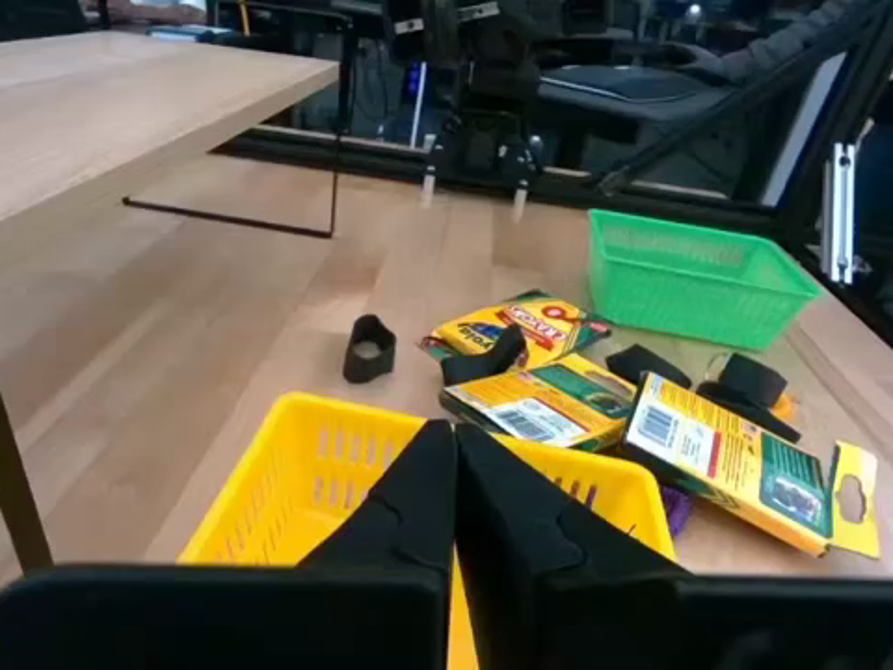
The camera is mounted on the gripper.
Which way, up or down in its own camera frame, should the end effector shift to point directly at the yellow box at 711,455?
down

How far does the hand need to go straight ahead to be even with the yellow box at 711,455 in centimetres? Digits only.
18.0

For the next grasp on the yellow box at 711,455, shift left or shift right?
right

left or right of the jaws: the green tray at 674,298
right

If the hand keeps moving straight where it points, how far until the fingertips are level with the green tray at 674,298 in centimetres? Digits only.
35.7

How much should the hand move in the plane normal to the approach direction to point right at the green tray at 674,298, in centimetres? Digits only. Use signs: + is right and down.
21.2, 7.3

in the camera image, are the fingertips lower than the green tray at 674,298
yes

